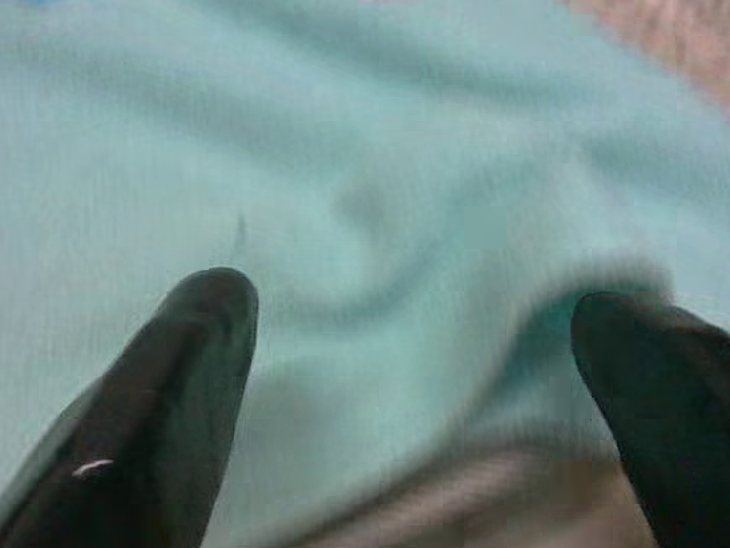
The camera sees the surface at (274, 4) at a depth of 0.21 meters.
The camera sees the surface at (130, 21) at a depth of 0.19 meters.
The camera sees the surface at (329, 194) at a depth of 0.15 meters.
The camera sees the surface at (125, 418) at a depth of 0.06 meters.
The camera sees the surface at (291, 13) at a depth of 0.20 meters.
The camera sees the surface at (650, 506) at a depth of 0.08 meters.
